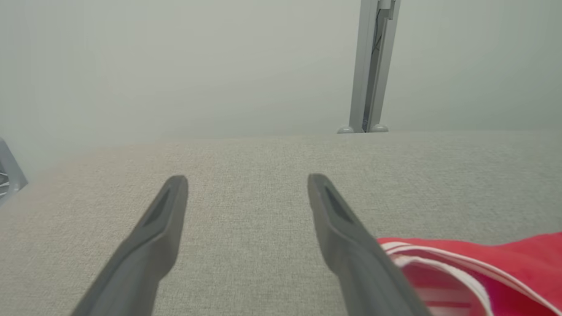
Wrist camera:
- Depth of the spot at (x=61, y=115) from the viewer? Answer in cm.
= 73.9
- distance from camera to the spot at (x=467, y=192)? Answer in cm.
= 29.7
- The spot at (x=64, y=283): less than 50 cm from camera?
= yes
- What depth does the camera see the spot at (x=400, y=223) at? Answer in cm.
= 26.2
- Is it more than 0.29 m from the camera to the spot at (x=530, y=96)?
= yes
